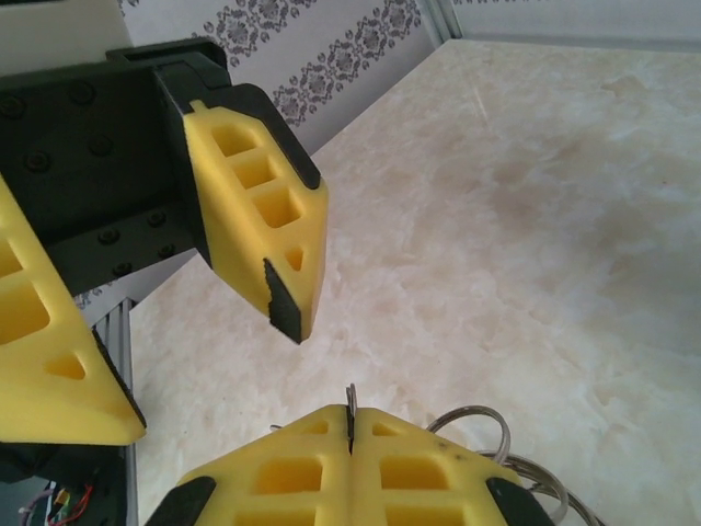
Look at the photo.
Say the depth of the point at (491, 219).
Answer:
approx. 41.6 centimetres
Please verify whether the lens is less than 60 centimetres from the point at (647, 248). Write 1 for yes and 0 for no.
Answer:
1
Checking: how far is the point at (680, 481) from my camera right now?
Answer:
approx. 22.8 centimetres
please estimate depth for the point at (221, 151)
Answer:
approx. 11.1 centimetres
nearer the camera? the point at (89, 501) or the point at (530, 274)
Answer:
the point at (530, 274)
the depth at the point at (228, 465)?
Answer:
approx. 6.8 centimetres
I want to know how far the point at (221, 151) is from the point at (89, 501).
Answer:
approx. 49.8 centimetres
